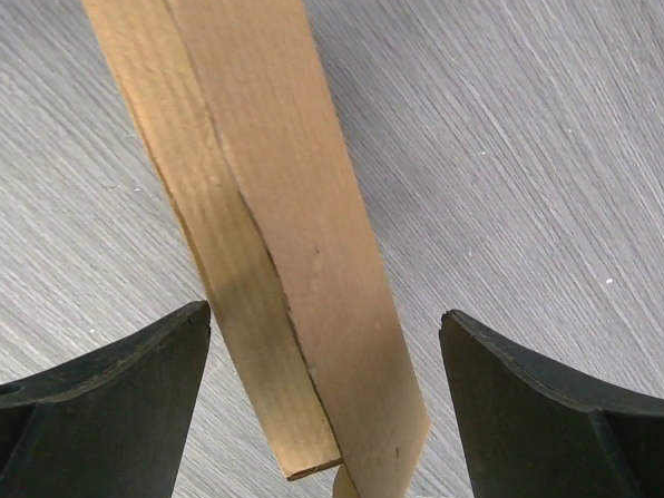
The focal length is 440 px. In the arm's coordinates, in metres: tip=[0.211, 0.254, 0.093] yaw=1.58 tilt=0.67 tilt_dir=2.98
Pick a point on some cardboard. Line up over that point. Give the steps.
Cardboard: at (220, 77)
Spot straight below the gripper: (323, 316)
Offset right in the image ~ -0.029 m
Offset up in the image ~ 0.073 m
Image right, in the arm's axes = (cos(yaw), sin(yaw)) = (cos(1.58), sin(1.58)) = (-0.009, 1.000)
Image up, in the arm's axes = (-sin(yaw), cos(yaw)) = (-1.000, -0.009)
Move = offset right * image right + offset up * image up = -0.029 * (-0.009, 1.000) + 0.073 * (-1.000, -0.009) = (-0.073, -0.030) m
Goal = tip + move = (0.211, 0.254) + (-0.073, -0.030) = (0.138, 0.224) m
Length of the move = sqrt((-0.073)**2 + (-0.030)**2) = 0.079 m
Lined up before moving (within 0.02 m)? 0.079 >= 0.02, so no
